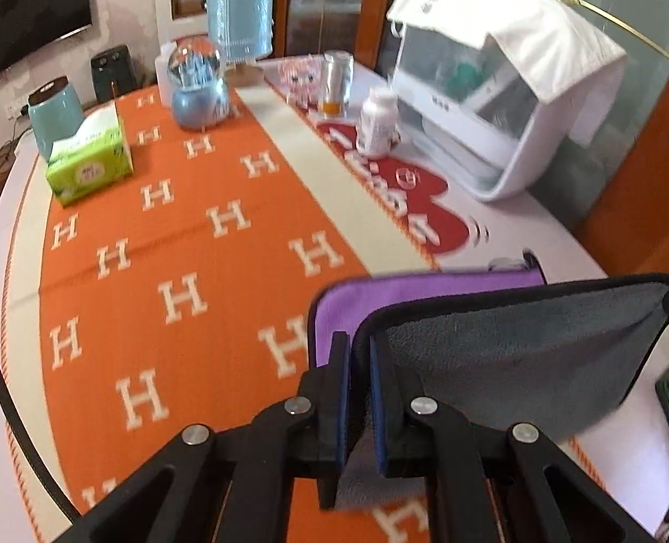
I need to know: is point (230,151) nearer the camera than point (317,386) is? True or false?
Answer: False
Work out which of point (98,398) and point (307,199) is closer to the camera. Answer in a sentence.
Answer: Point (98,398) and point (307,199) differ in depth, and the closer of them is point (98,398).
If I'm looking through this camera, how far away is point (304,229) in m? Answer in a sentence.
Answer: In camera coordinates, point (304,229) has a depth of 0.369 meters.
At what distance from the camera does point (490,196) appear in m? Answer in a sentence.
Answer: In camera coordinates, point (490,196) has a depth of 0.406 meters.
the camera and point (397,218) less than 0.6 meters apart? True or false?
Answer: True
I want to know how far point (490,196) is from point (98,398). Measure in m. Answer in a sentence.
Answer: A straight line from point (490,196) to point (98,398) would be 0.519 meters long.
